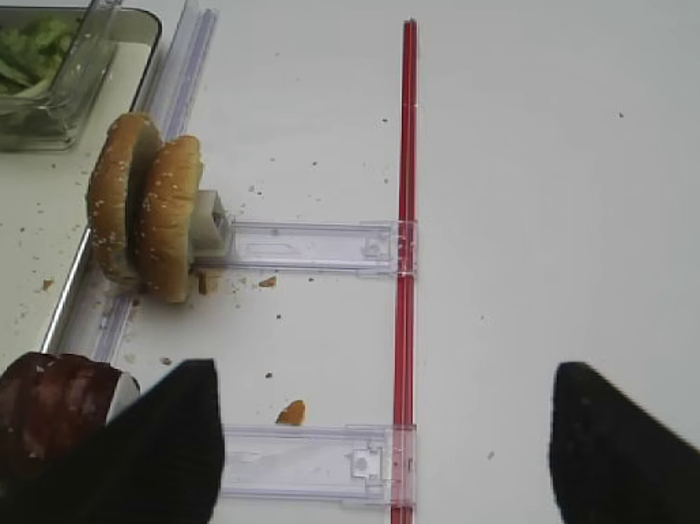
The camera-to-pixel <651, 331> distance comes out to 0.37 meters.
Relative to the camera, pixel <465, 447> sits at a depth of 0.34 meters.
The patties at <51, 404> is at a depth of 0.29 meters.
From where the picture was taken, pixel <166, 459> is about 0.10 meters away.
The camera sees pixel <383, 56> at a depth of 0.51 meters.
